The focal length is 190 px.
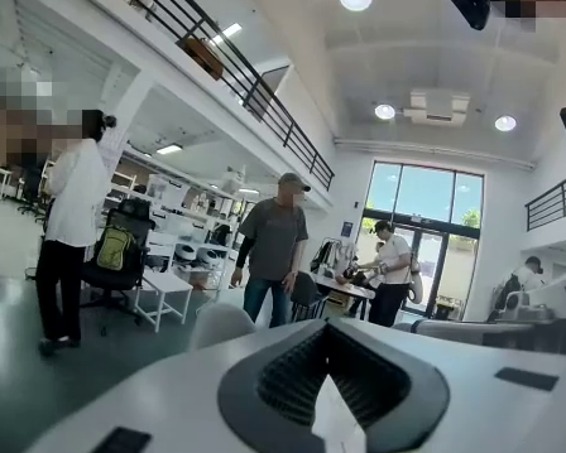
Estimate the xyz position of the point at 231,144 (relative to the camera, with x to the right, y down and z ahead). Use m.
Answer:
(-0.823, -1.264, 2.840)

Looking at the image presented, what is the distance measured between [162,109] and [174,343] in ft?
10.638

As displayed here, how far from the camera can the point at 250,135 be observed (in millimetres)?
2802

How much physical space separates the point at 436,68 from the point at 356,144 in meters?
2.850

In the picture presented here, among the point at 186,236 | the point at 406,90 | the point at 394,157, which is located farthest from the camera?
the point at 394,157

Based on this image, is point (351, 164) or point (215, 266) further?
point (351, 164)

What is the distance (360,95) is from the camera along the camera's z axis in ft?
13.201

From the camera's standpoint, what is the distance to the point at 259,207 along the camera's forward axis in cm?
159.4

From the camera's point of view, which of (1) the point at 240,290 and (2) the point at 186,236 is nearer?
(2) the point at 186,236

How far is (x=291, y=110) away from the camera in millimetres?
3707

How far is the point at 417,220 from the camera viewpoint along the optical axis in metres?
4.102

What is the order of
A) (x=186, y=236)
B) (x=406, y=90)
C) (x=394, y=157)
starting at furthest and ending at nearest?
(x=394, y=157), (x=406, y=90), (x=186, y=236)

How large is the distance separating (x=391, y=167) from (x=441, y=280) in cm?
341.9

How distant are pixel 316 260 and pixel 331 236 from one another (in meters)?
0.802

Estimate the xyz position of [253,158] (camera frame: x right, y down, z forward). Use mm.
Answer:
(-528, -1159, 3176)

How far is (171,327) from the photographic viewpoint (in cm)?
164.9

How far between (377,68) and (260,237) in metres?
4.472

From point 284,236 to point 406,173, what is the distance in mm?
4750

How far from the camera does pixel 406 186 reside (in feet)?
14.550

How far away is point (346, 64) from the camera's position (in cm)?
336.6

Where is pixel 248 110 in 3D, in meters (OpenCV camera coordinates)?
(-0.661, -2.002, 3.028)

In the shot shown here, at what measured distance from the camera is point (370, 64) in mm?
3093

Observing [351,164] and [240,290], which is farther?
[351,164]
